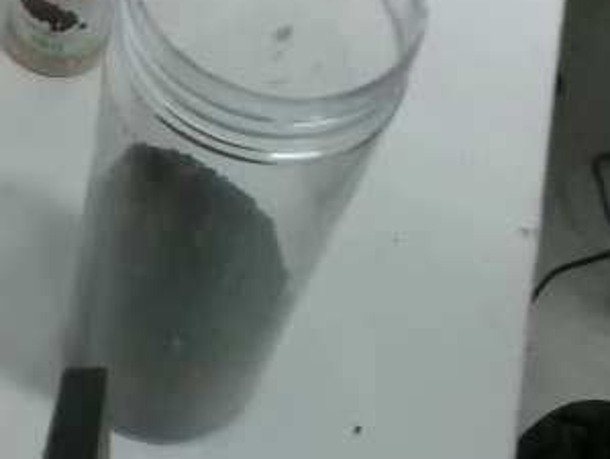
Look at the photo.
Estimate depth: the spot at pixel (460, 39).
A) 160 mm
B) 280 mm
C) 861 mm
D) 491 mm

D

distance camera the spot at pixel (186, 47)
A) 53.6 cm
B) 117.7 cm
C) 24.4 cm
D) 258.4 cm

C

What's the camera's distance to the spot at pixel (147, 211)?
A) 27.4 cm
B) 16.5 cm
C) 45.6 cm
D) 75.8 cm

A

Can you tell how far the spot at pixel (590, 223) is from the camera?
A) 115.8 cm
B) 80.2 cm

A

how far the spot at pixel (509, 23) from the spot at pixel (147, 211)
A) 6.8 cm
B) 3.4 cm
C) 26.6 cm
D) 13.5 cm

C

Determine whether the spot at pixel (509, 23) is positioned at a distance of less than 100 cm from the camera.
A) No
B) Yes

B

